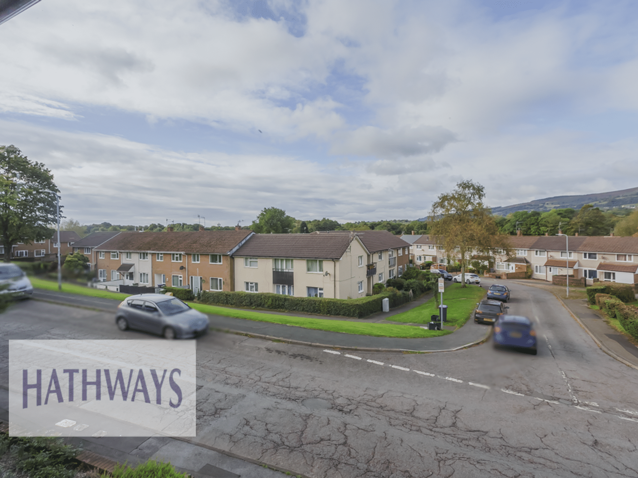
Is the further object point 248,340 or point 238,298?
point 248,340

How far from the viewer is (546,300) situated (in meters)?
2.66

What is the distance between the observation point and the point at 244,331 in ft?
6.49

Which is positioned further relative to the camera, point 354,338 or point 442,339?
point 354,338

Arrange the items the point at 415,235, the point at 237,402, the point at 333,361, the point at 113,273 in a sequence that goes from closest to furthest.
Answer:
the point at 113,273 < the point at 237,402 < the point at 333,361 < the point at 415,235

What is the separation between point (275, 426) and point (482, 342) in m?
6.31

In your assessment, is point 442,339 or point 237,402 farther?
point 237,402

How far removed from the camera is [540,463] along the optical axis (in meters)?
5.23

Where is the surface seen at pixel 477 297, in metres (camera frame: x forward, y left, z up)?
(2.97, -1.48, -0.55)

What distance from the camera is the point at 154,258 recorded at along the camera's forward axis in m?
2.35

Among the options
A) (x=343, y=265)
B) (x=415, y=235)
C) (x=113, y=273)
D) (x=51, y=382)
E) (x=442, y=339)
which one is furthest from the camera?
(x=415, y=235)

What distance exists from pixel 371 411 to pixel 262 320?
227 inches

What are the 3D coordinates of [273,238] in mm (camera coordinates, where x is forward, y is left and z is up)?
(4787, 670, 8)

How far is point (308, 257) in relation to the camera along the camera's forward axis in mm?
7288

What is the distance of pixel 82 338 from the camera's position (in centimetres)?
184

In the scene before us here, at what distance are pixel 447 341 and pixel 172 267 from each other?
3.08m

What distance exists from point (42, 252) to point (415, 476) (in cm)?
600

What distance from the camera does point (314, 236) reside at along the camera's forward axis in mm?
4968

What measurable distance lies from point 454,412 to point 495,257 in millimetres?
9614

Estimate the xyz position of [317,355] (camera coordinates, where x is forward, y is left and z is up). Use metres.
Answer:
(9.49, 0.03, -3.43)

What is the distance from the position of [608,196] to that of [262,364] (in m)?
8.16

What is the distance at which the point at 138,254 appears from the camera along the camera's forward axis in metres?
2.29

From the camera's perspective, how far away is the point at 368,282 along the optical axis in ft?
81.3
